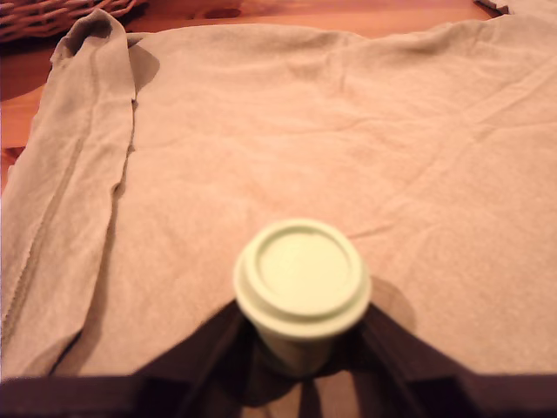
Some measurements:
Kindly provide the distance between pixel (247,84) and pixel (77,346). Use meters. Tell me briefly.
Best guess: 0.188 metres.
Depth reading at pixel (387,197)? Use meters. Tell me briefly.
0.182 metres, roughly.
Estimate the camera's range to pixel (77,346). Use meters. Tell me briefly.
It's roughly 0.125 metres from the lens.
